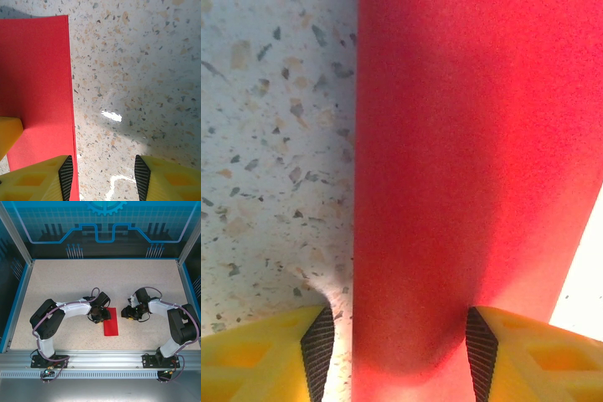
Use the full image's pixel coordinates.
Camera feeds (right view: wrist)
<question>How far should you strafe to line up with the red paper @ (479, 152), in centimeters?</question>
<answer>right 1.9 cm</answer>
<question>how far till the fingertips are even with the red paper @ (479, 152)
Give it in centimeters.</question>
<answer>1.0 cm</answer>
